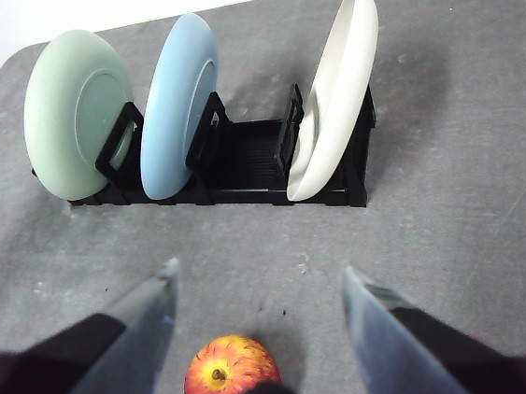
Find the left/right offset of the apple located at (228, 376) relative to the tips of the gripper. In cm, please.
2.4 cm left.

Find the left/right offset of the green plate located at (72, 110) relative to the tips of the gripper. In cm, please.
19.2 cm left.

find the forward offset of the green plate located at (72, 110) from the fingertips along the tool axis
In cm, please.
31.8 cm.

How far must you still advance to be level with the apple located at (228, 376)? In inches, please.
5.0 in.

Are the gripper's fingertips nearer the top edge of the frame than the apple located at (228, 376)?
Yes.

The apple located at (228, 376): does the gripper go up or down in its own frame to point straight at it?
Down.

